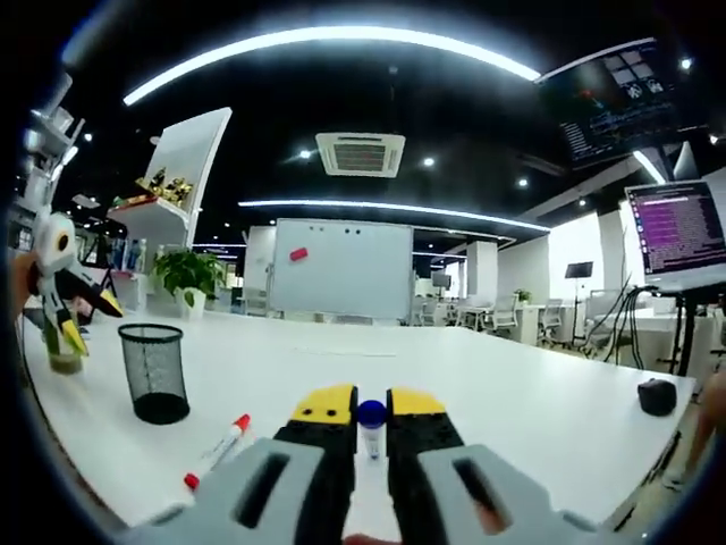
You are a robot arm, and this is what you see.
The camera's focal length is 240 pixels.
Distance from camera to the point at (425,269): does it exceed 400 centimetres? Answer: yes
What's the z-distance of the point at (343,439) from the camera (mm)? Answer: Roughly 61 millimetres from the viewpoint.
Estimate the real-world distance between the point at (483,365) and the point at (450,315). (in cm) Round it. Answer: They're about 523 centimetres apart.
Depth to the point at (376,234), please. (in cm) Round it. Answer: Close to 149 centimetres.
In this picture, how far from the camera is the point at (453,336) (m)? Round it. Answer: Its depth is about 0.91 metres.
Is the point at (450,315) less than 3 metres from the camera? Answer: no
